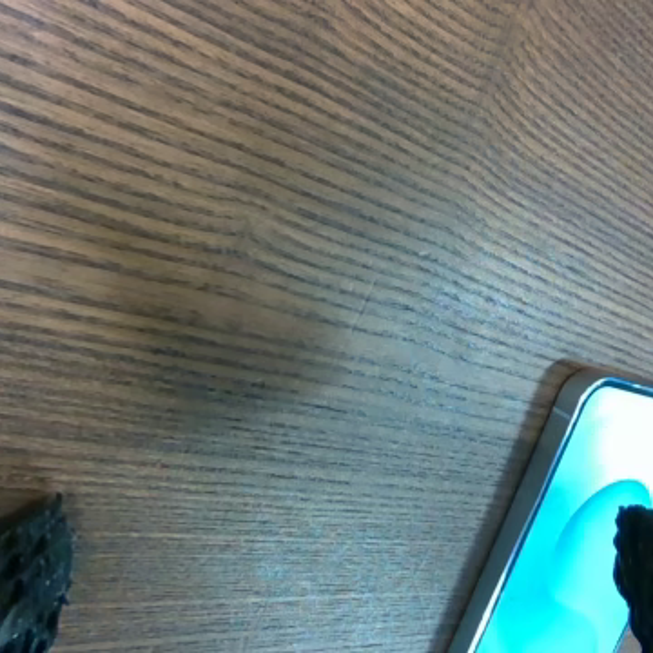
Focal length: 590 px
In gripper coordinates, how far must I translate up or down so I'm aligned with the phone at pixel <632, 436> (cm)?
In the gripper's own frame, the vertical correction needed to align with the phone at pixel <632, 436> is 2.2 centimetres down.
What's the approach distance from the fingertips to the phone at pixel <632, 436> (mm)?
That'd be 57 millimetres.
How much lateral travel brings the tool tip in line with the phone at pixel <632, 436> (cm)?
7.5 centimetres right to line up with the phone at pixel <632, 436>.
